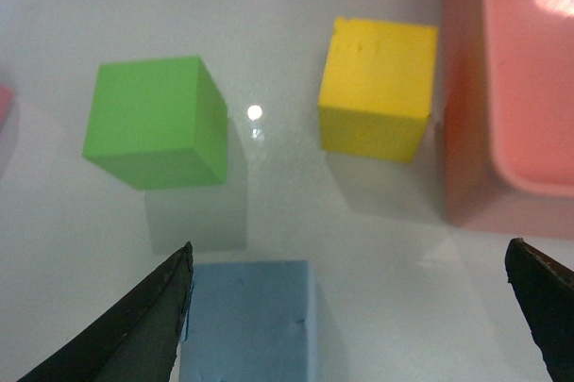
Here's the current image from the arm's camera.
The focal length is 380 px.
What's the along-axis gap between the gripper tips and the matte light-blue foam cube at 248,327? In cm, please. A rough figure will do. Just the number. 3
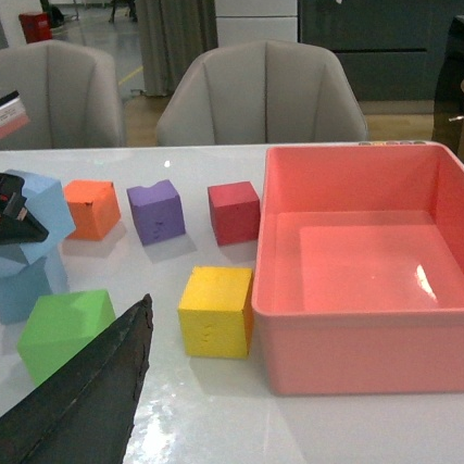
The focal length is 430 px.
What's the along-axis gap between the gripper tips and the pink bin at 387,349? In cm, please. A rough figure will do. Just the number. 16
